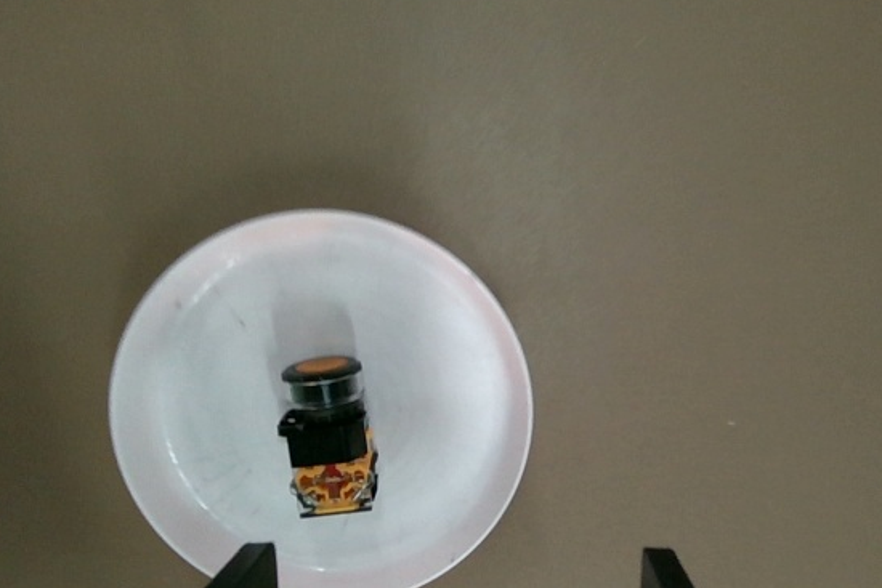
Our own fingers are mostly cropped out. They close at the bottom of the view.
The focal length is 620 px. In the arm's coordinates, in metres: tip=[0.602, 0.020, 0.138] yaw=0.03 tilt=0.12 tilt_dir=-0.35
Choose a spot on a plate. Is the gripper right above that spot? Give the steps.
Plate: pixel (446, 383)
Where the gripper would land: (447, 416)
Gap right in the picture ≈ -0.001 m
Gap up in the picture ≈ 0.016 m
Picture right, in the arm's axes = (cos(yaw), sin(yaw)) = (cos(0.03), sin(0.03)) = (1.000, 0.030)
Picture up, in the arm's axes = (-sin(yaw), cos(yaw)) = (-0.030, 1.000)
Move = gap right * picture right + gap up * picture up = -0.001 * (1.000, 0.030) + 0.016 * (-0.030, 1.000) = (-0.001, 0.016) m
New position = tip + move = (0.602, 0.020) + (-0.001, 0.016) = (0.601, 0.036) m
Length of the move = sqrt((-0.001)^2 + 0.016^2) = 0.016 m
Lined up (within 0.02 m)? 0.016 < 0.02, so yes
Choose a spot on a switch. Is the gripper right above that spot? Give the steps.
Switch: pixel (326, 431)
Where the gripper would land: (447, 416)
Gap right in the picture ≈ -0.053 m
Gap up in the picture ≈ 0.003 m
Picture right, in the arm's axes = (cos(yaw), sin(yaw)) = (cos(0.03), sin(0.03)) = (1.000, 0.030)
Picture up, in the arm's axes = (-sin(yaw), cos(yaw)) = (-0.030, 1.000)
Move = gap right * picture right + gap up * picture up = -0.053 * (1.000, 0.030) + 0.003 * (-0.030, 1.000) = (-0.053, 0.001) m
New position = tip + move = (0.602, 0.020) + (-0.053, 0.001) = (0.549, 0.021) m
Length of the move = sqrt((-0.053)^2 + 0.001^2) = 0.053 m
Lined up (within 0.02 m)? 0.053 >= 0.02, so no
